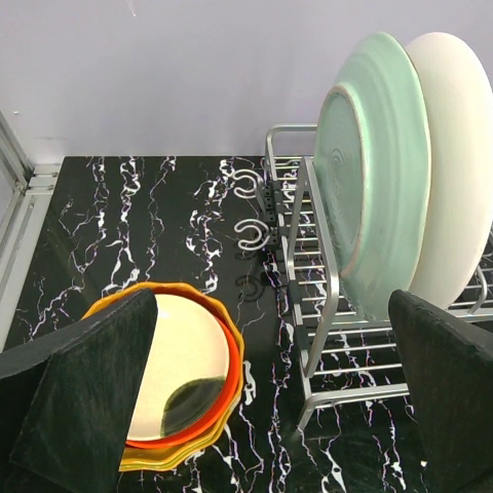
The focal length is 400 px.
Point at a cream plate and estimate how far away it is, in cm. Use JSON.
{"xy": [459, 165], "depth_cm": 20.1}
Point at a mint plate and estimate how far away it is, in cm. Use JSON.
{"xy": [372, 175], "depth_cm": 22.1}
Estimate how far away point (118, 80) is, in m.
0.570
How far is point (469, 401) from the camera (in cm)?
8.9
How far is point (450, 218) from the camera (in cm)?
20.8
